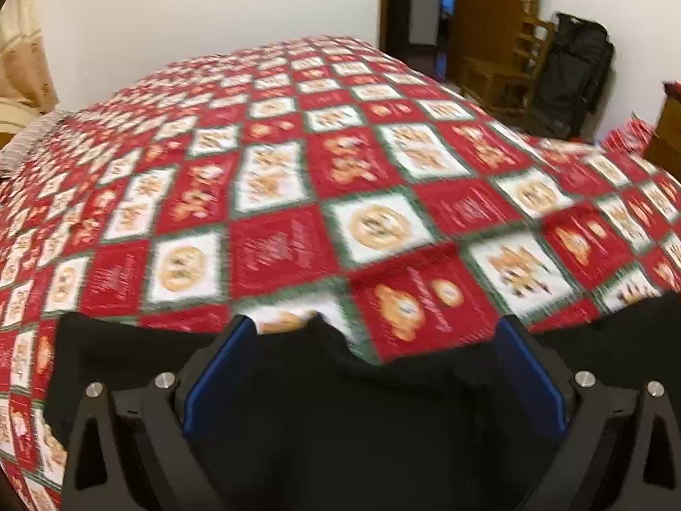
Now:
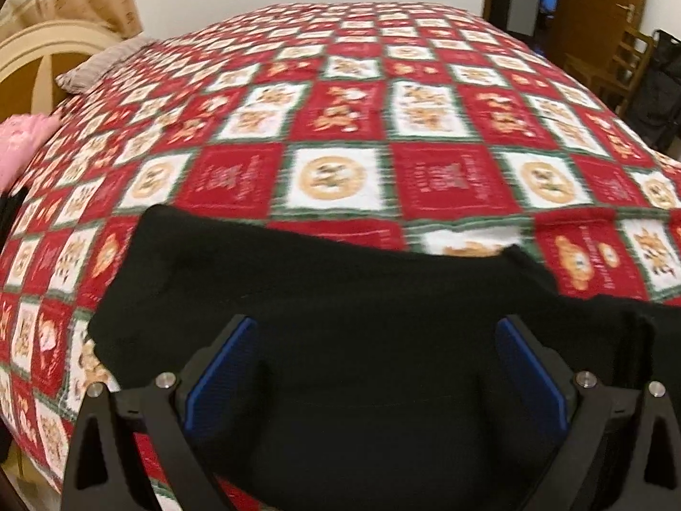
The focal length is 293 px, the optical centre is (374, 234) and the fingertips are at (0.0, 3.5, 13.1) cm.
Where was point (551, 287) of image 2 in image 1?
[344, 353]
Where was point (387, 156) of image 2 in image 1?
[226, 238]
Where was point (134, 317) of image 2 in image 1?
[69, 403]
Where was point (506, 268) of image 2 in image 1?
[303, 339]
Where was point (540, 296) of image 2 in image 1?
[329, 365]
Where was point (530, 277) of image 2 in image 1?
[325, 345]
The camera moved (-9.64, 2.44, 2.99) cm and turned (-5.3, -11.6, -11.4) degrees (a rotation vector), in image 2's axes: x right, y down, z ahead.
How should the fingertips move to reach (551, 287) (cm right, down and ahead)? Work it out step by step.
Match in image 1: (344, 353)
Lens distortion: too large to triangulate
Depth by eye ~ 14.1 cm
Right of the camera ~ 9.9 cm
Down from the camera ~ 3.0 cm
Offset = (right, down, depth) - fingertips = (9.9, 3.0, 14.1) - (0.0, 3.5, 13.1) = (9.9, -0.5, 1.0) cm
Between the fingers? no
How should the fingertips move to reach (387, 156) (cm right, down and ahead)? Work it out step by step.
Match in image 1: (226, 238)
Lens distortion: too large to triangulate
Depth by eye ~ 25.1 cm
Right of the camera = (x - centre x) * depth / focal length = (387 - 374) * 25.1 / 293 = 1.1 cm
Down from the camera = (y - centre y) * depth / focal length = (156 - 234) * 25.1 / 293 = -6.7 cm
Offset = (right, down, depth) - fingertips = (1.1, -6.7, 25.1) - (0.0, 3.5, 13.1) = (1.1, -10.2, 12.0) cm
Between the fingers? no
